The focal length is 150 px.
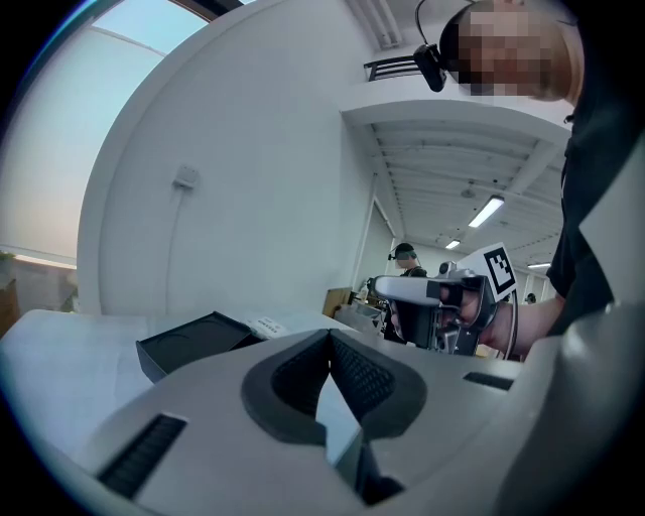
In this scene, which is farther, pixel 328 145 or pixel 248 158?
pixel 328 145

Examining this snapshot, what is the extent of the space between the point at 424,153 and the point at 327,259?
1.857m

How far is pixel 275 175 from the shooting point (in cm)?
79.8

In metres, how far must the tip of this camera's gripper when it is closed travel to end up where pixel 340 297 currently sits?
1.842

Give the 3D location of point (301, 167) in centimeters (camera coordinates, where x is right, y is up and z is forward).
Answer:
(-15.6, 59.7, 94.1)

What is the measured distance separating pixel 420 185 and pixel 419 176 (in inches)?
10.29

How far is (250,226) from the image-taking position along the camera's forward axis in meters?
0.746

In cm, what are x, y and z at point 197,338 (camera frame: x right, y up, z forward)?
(-29.6, -19.2, 26.5)

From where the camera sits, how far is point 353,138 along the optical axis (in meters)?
1.406

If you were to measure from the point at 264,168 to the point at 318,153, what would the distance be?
52.7cm

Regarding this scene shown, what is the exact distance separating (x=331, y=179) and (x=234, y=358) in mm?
1394

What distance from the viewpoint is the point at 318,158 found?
41.62 inches

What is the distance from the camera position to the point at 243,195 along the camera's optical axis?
673 mm

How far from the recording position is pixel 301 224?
107.1 centimetres

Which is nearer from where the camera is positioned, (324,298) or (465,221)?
(324,298)

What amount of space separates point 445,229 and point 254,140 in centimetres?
440.1

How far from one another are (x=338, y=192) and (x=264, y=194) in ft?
2.680

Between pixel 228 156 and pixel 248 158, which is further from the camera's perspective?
pixel 248 158

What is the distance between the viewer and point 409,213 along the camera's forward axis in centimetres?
334.2

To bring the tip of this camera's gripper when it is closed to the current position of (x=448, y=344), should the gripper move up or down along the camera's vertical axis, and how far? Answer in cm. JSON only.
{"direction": "down", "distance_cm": 5.5}

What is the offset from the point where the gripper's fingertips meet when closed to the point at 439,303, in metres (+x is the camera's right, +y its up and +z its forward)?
(0.119, 0.000, 0.031)

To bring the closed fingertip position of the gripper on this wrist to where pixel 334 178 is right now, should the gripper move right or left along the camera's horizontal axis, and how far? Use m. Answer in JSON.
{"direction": "right", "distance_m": 0.075}

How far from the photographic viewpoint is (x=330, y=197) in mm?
1295

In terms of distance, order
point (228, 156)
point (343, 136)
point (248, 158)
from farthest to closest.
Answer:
point (343, 136) > point (248, 158) > point (228, 156)

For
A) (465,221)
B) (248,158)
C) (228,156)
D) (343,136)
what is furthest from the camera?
(465,221)

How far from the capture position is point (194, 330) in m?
0.284

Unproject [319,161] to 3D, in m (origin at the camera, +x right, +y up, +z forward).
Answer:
(-0.039, 0.734, 1.076)
